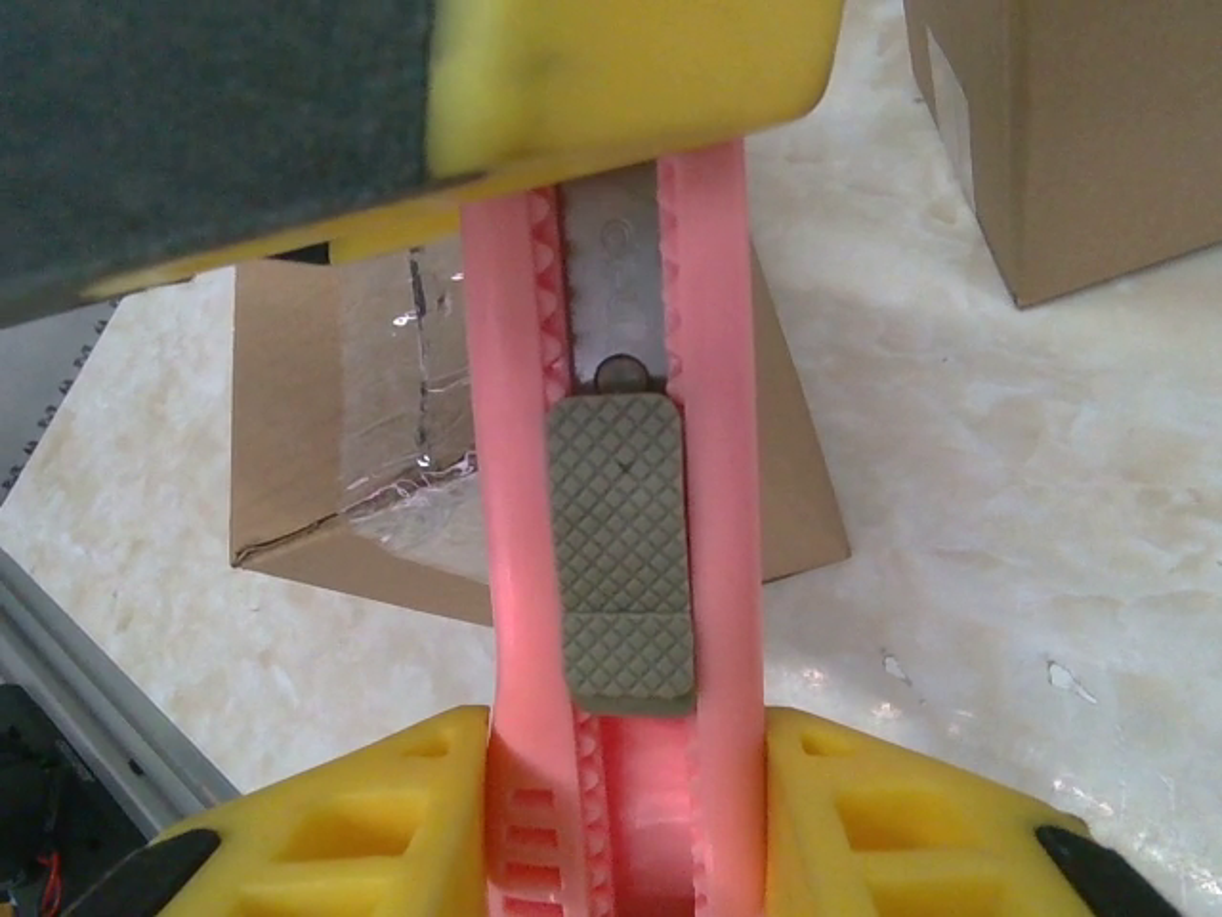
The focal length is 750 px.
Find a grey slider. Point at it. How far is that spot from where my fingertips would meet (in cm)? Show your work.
Where the fingertips would meet: at (616, 750), depth ≈ 9.3 cm
Grey slider: at (613, 444), depth ≈ 7.0 cm
Forward = object depth − fingertip depth = 7.0 − 9.3 = -2.3 cm
Right of the fingertips ≈ 0.0 cm
Down from the fingertips ≈ -3.7 cm
Total distance = √(forward² + right² + down²) = √((-2.3)² + 0.0² + (-3.7)²) = 4.4 cm
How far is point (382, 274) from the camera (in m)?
0.195
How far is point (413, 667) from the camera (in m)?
0.353
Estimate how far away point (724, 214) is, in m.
0.067
